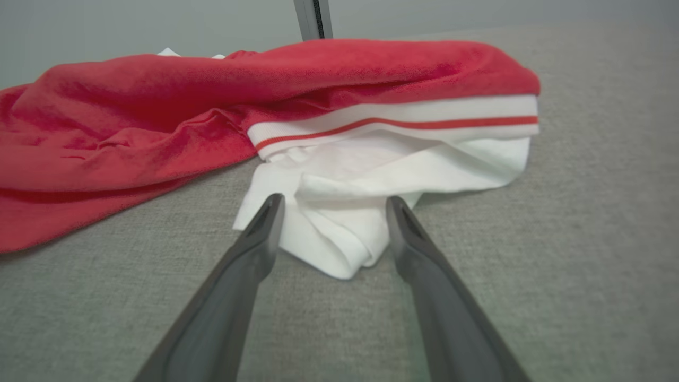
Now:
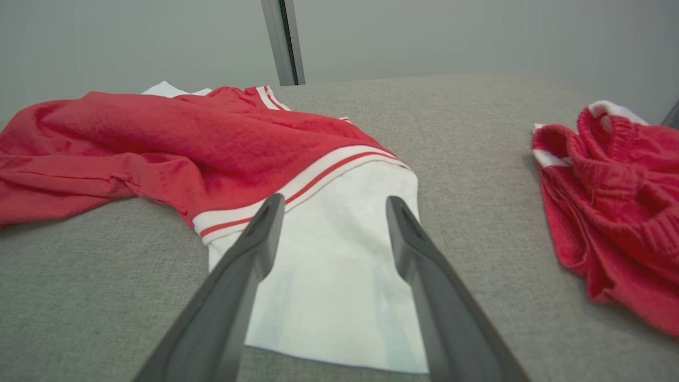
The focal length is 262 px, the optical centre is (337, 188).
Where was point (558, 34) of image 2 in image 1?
out of view
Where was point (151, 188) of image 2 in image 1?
moved
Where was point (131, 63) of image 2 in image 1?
[137, 32]
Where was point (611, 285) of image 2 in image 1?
out of view
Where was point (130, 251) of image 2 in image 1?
[110, 321]
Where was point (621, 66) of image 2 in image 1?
out of view
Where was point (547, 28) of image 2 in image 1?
out of view
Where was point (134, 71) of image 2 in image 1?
[142, 40]
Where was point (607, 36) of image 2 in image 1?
out of view
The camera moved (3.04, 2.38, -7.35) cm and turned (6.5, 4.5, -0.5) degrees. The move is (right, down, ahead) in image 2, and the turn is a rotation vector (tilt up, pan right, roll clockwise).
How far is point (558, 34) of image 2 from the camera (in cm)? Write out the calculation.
Same point in image 1: out of view, so can't triangulate
Depth ≈ 55.4 cm
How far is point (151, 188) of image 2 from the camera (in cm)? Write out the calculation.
Same point in image 1: it moved, so can't triangulate
Depth ≈ 17.2 cm
